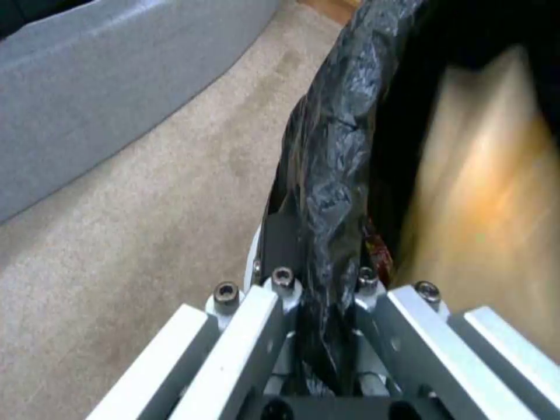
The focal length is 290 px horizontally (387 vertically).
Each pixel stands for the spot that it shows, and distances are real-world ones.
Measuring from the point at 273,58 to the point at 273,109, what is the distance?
5.86 inches

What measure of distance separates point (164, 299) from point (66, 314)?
13.0 cm

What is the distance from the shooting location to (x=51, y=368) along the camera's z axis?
36.8cm

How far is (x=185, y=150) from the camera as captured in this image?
0.560 meters

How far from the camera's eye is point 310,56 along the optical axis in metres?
0.765

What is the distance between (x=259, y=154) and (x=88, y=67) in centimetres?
30.4

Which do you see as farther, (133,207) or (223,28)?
(223,28)

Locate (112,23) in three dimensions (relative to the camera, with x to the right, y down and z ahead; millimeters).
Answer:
(-249, -210, 421)

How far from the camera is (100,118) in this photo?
47.2 centimetres

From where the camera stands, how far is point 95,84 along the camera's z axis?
1.446ft

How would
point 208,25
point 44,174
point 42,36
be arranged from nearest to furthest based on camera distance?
point 42,36 < point 44,174 < point 208,25

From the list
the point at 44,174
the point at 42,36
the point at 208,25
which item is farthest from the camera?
the point at 208,25

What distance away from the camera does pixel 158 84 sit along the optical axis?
52.9 cm

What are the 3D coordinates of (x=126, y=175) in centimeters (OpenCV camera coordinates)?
(-27.7, -4.9, 51.4)

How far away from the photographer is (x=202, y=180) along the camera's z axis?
53.6cm

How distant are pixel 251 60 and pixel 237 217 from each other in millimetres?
356

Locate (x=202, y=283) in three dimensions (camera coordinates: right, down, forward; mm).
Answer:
(-122, 85, 450)

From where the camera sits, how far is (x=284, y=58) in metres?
0.744

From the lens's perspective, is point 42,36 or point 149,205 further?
point 149,205

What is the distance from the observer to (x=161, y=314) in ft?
1.376

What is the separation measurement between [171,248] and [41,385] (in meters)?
0.204

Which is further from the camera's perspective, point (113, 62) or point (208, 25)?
point (208, 25)

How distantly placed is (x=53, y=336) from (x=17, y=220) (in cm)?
17.0
